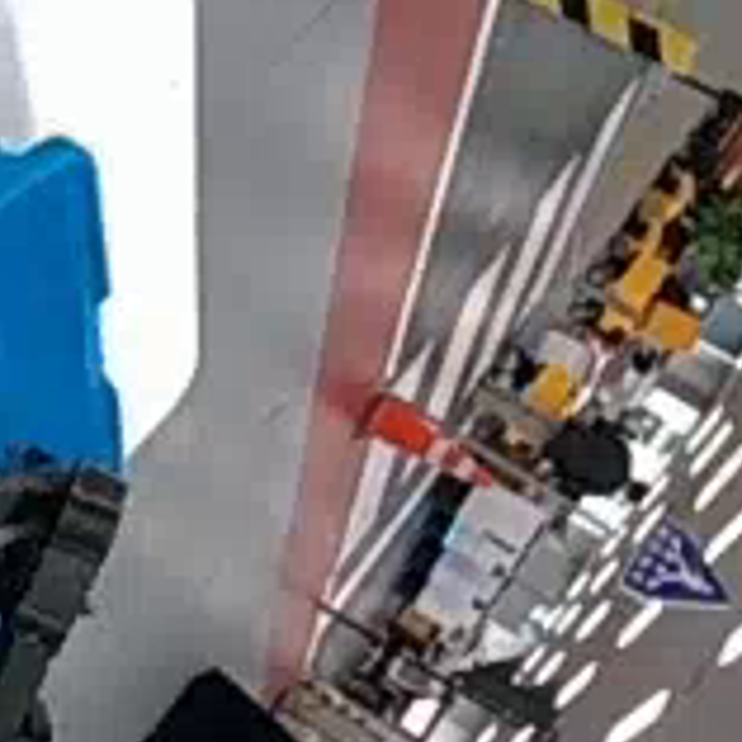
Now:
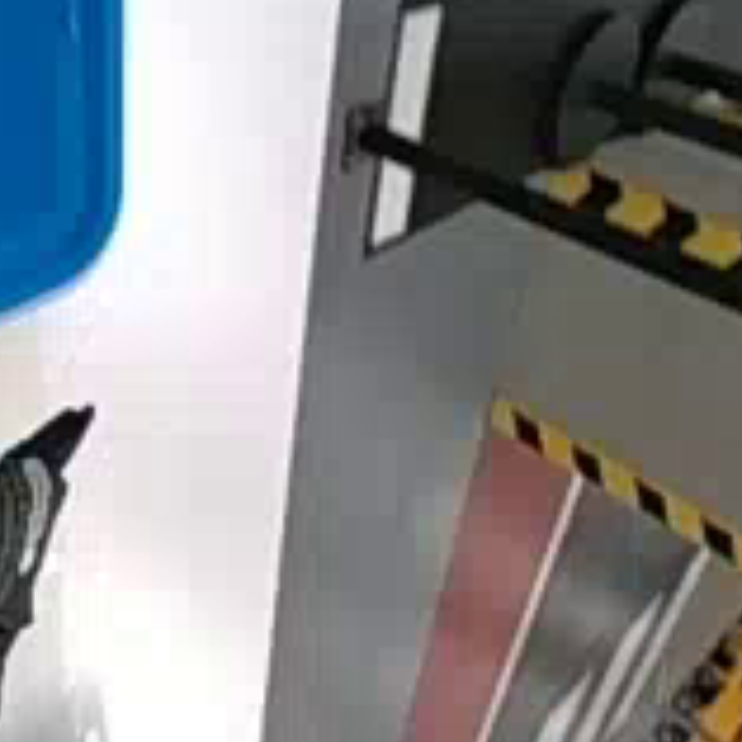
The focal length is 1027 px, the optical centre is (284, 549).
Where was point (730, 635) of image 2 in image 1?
[643, 202]
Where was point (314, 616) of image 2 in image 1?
[222, 181]
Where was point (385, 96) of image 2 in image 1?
out of view
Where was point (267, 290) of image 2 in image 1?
out of view
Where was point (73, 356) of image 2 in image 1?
out of view
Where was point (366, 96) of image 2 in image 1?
out of view
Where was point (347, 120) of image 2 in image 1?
out of view
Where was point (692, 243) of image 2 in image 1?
out of view
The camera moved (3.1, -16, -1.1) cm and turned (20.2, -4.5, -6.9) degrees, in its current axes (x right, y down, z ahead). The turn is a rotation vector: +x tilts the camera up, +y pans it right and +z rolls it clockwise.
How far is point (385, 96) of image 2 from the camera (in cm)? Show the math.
Same point in image 1: out of view, so can't triangulate
Estimated depth ~ 172.8 cm
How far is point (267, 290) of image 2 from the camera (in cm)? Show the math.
Same point in image 1: out of view, so can't triangulate
Estimated depth ~ 47.8 cm
